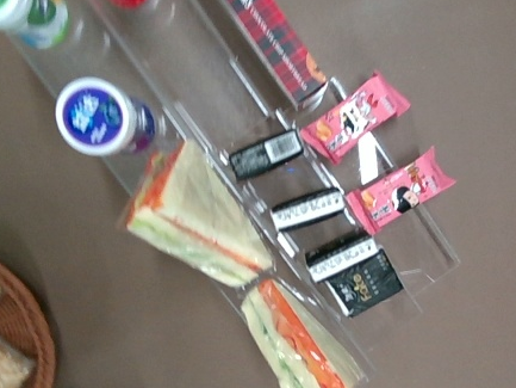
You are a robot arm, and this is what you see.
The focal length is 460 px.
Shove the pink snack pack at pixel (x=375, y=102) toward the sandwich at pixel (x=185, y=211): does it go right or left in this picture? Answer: left
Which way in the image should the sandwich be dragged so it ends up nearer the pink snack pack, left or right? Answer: right
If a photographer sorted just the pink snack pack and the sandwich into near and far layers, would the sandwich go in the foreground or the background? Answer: the foreground
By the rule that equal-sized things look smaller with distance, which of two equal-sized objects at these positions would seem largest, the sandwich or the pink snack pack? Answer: the sandwich
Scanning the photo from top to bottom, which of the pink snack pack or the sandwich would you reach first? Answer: the pink snack pack
